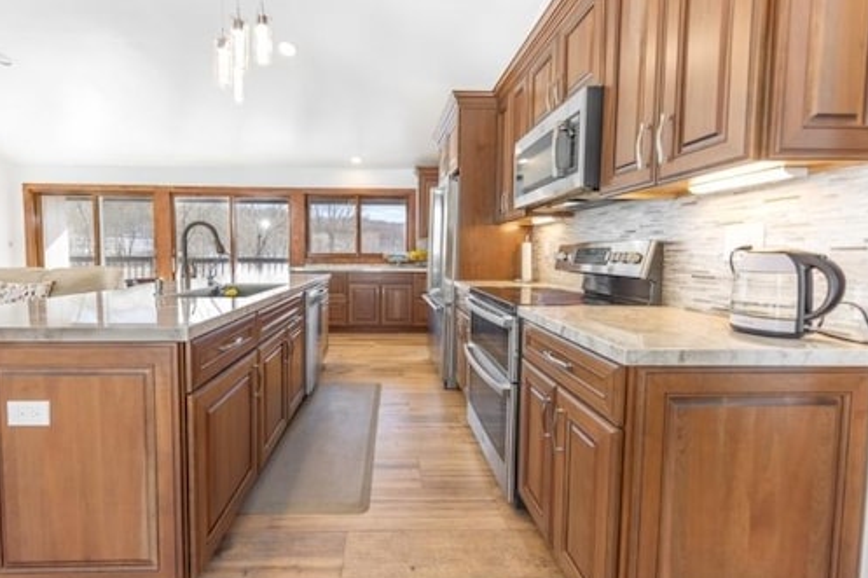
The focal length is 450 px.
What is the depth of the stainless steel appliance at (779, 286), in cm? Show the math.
Endpoints: (731, 291), (845, 291)
Actual size ≈ 30.4 cm
Size in pixels = 845 − 731 = 114 px
Depth = focal length × actual size / size in pixels = 450 × 30.4 / 114 = 120.0 cm
